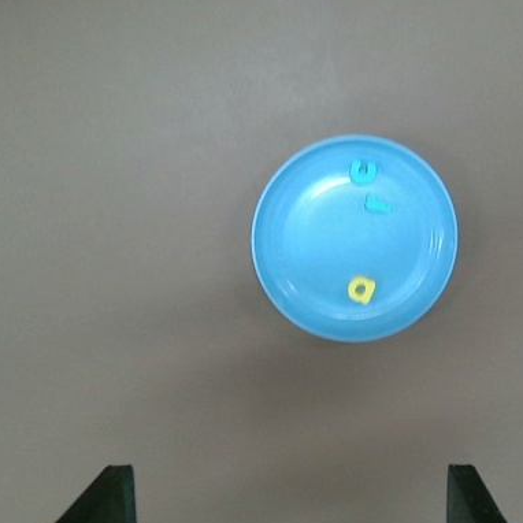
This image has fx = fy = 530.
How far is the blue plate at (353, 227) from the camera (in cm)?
51.4
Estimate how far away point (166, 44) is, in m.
0.485
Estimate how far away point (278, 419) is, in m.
0.564
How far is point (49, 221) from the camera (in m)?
0.511
